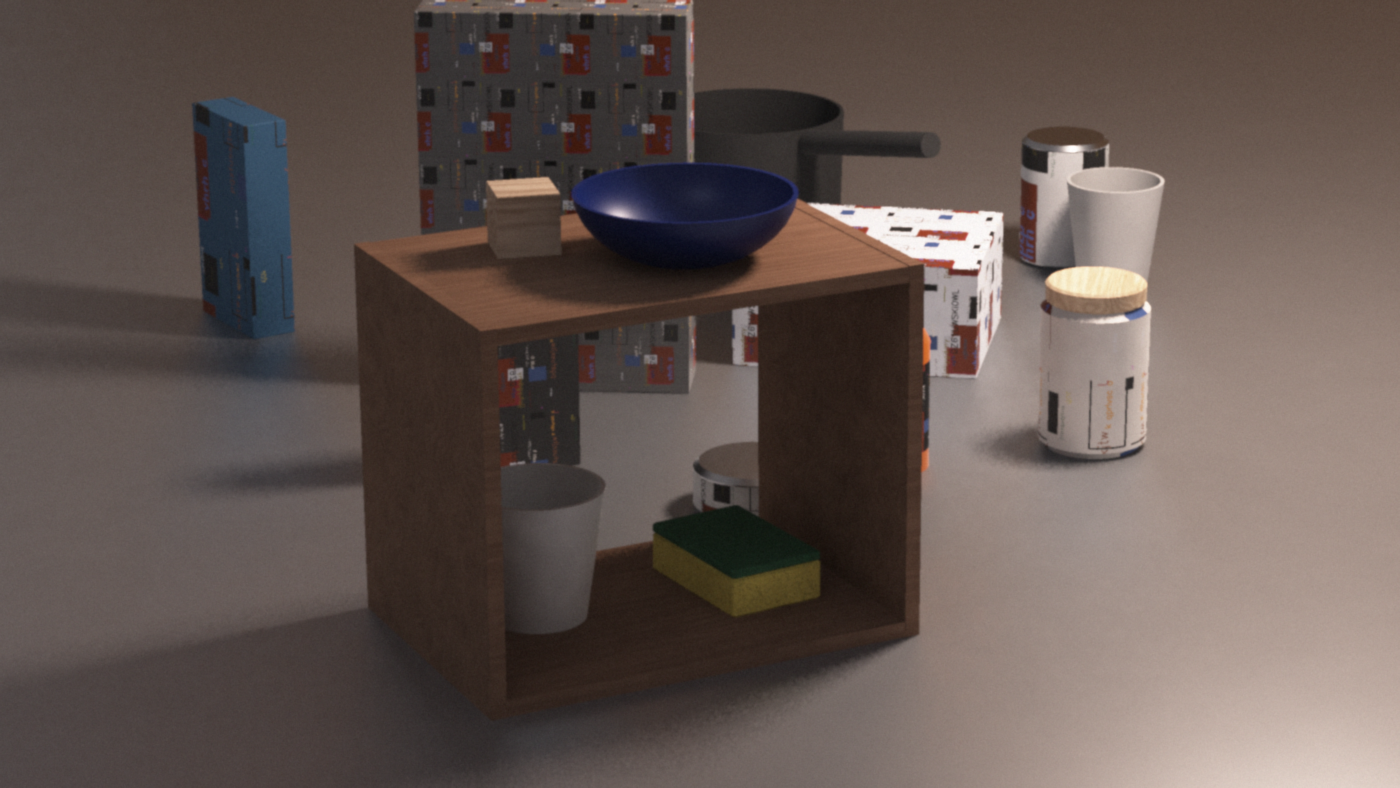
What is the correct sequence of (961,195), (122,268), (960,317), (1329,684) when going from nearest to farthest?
1. (1329,684)
2. (960,317)
3. (122,268)
4. (961,195)

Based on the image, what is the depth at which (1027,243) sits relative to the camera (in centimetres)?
305.1

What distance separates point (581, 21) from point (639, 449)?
0.323 meters

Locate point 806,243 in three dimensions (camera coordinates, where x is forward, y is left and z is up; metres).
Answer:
(2.248, -0.067, 0.095)

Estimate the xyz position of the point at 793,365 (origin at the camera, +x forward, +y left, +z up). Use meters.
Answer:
(2.364, -0.062, 0.019)

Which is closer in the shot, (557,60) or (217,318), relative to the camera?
(557,60)

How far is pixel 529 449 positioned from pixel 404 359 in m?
0.381

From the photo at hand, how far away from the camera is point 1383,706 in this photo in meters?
2.170

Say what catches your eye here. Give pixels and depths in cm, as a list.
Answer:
- jar [1093,362]: 256.5 cm
- bowl [685,200]: 227.3 cm

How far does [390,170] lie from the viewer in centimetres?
337.0

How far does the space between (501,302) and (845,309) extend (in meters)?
0.261

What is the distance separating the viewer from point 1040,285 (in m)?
3.004

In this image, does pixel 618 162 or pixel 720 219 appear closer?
pixel 720 219

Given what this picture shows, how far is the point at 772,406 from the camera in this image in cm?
240.2

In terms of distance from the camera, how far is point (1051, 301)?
2.576m

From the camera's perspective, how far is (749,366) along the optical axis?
2.803 metres

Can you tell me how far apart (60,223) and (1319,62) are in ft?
4.469

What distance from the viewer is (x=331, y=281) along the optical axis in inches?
119.23
